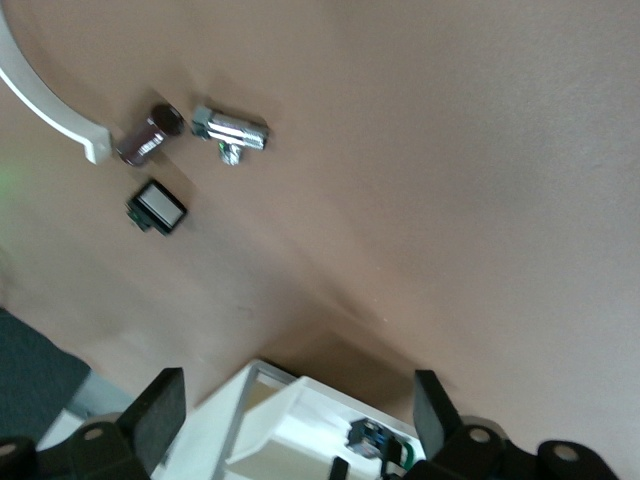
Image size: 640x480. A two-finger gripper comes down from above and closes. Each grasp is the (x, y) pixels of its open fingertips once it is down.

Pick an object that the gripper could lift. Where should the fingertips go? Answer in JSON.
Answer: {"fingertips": [[131, 109], [175, 152]]}

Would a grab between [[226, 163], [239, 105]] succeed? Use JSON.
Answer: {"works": true}

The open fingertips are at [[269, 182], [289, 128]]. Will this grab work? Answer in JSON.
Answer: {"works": false, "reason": "misses"}

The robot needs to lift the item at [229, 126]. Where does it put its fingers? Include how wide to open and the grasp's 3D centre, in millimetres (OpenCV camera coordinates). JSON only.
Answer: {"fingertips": [[189, 115], [277, 151]], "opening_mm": 78, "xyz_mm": [-74, -91, 318]}

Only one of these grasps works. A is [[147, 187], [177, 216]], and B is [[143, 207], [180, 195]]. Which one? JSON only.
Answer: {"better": "B", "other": "too_narrow"}

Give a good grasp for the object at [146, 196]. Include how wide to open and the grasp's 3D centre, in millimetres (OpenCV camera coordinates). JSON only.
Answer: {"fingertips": [[135, 173], [187, 229]], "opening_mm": 74, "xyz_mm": [-162, -42, 390]}

